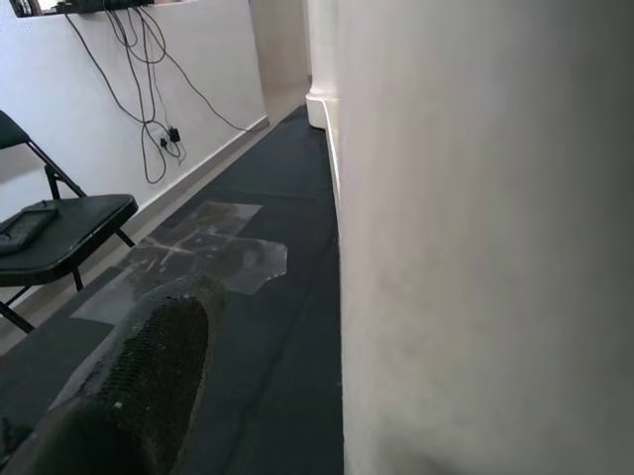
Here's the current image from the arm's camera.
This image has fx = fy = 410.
Q1. From the camera, how far is the surface at (x=154, y=351)?
A1. About 7.1 cm

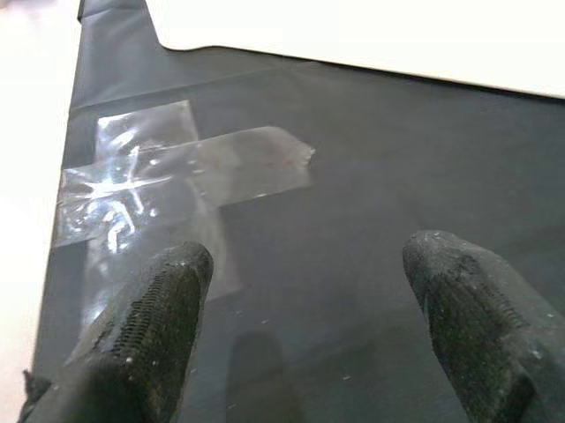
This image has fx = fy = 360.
Q2. From the camera, how far is the surface at (x=348, y=324)?
A2. About 16.6 cm

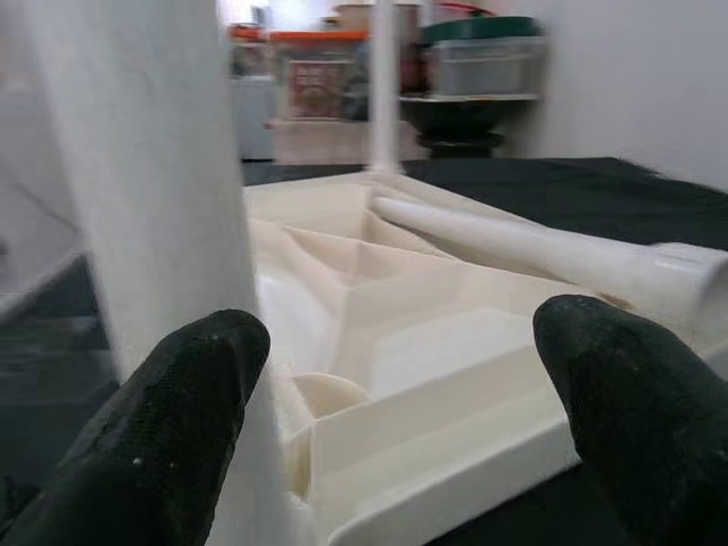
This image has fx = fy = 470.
Q3. From the camera, how far is the surface at (x=203, y=503)?
A3. About 6.7 cm

